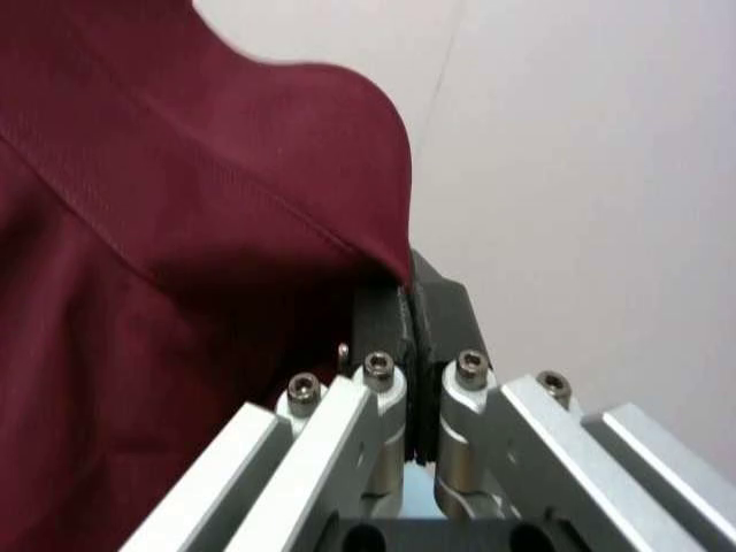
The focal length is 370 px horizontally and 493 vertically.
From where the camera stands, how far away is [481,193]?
22.96 inches

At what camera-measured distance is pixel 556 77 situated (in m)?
0.54

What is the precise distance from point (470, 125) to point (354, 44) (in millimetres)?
225

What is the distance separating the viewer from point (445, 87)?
1.989ft

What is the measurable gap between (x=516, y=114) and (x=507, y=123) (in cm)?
1.6

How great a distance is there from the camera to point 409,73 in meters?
0.62

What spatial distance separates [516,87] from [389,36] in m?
0.22

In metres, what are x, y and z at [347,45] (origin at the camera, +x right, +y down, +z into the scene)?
(-0.029, -0.299, 0.635)

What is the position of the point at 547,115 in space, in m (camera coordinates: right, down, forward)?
(0.272, -0.181, 0.548)

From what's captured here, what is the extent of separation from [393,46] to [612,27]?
1.042 ft

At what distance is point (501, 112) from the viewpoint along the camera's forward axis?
57.6 cm

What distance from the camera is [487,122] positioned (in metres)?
0.58

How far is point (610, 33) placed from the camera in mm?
512

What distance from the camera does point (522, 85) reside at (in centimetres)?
55.8

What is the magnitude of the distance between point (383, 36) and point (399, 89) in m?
0.07

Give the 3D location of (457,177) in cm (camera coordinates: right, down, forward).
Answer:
(15.1, -12.3, 60.5)

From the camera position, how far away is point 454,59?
1.946 feet

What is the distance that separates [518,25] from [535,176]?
0.17 metres
